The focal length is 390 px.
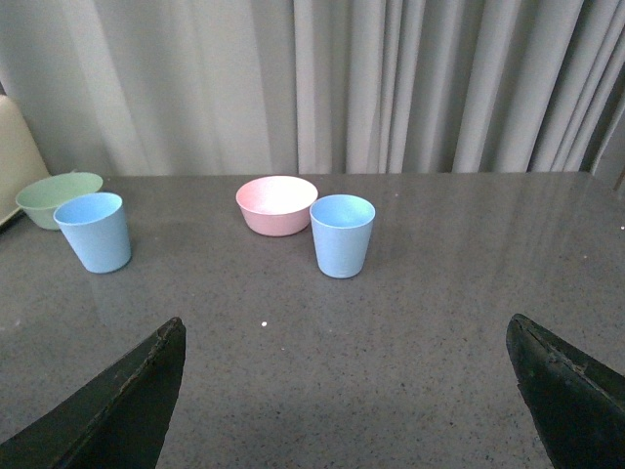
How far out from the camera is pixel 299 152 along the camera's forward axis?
727 millimetres

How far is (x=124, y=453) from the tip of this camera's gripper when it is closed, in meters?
0.055

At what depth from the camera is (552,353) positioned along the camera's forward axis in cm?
8.2

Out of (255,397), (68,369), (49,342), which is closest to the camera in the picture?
(255,397)

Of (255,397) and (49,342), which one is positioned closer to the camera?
(255,397)

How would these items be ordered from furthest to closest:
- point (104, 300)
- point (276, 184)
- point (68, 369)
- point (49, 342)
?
point (276, 184) → point (104, 300) → point (49, 342) → point (68, 369)

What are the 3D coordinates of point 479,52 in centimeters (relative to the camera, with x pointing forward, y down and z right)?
(63.0, -30.5, 27.3)

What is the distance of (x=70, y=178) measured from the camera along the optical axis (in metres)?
0.665

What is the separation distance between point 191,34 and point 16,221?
40.6cm

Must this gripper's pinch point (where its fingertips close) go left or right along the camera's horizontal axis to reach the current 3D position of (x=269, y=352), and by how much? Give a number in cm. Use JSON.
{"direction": "left", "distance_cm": 5.2}

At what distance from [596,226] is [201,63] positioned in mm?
678

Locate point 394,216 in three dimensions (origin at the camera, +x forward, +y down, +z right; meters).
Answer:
(0.615, -0.036, 0.128)

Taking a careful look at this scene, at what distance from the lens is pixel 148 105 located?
0.685m

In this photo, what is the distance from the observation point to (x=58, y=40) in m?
0.630

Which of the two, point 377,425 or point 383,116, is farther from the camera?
point 383,116

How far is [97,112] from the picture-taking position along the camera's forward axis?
68.8cm

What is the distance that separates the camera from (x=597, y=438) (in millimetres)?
72

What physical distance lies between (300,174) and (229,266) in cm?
30.8

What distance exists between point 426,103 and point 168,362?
2.274ft

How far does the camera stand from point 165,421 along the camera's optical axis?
88mm

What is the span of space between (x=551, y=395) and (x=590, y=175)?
836mm

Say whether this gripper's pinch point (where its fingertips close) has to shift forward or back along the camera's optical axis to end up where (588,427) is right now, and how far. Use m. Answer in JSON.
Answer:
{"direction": "back", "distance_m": 0.026}

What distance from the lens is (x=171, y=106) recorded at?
0.693 m

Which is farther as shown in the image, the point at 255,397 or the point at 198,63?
the point at 198,63

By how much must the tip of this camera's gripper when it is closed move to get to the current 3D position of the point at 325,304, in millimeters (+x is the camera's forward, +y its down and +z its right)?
(347, 52, 7)

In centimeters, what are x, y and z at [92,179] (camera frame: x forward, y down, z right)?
(65.5, -10.1, -37.4)

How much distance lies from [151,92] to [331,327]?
1.737ft
